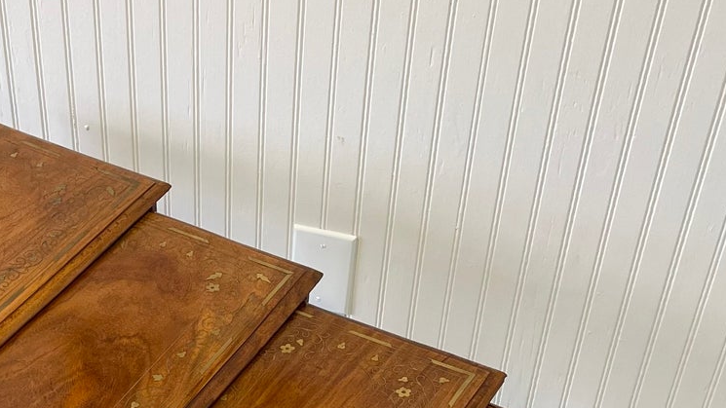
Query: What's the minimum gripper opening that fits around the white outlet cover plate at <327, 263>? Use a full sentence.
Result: The span of the white outlet cover plate at <327, 263> from edge to edge is 0.07 metres.
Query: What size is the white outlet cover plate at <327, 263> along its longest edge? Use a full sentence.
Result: The span of the white outlet cover plate at <327, 263> along its longest direction is 0.11 metres.
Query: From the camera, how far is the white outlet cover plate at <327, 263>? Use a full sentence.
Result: The scene depth at the white outlet cover plate at <327, 263> is 2.43 metres.
